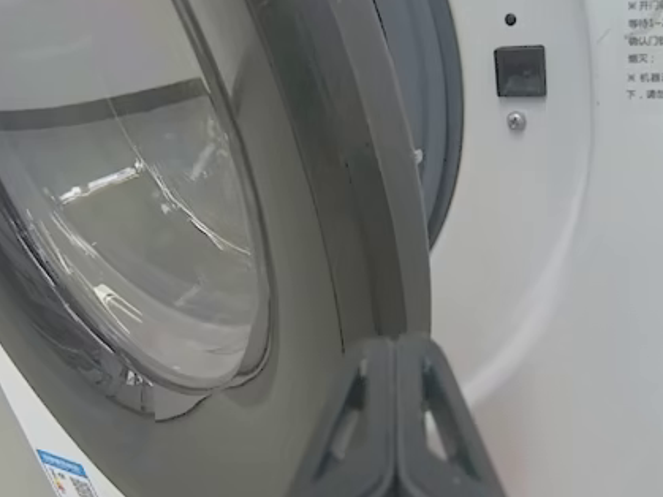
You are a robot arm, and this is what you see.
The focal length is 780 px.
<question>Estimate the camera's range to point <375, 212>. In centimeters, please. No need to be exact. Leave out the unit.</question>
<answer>20</answer>
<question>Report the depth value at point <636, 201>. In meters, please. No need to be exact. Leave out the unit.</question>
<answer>0.30</answer>
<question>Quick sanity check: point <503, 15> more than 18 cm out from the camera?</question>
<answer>yes</answer>
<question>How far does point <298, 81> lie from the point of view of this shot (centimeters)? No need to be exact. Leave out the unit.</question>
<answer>18</answer>
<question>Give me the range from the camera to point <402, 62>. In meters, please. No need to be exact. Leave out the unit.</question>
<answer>0.34</answer>
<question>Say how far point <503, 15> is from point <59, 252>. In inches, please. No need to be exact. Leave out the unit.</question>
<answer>13</answer>
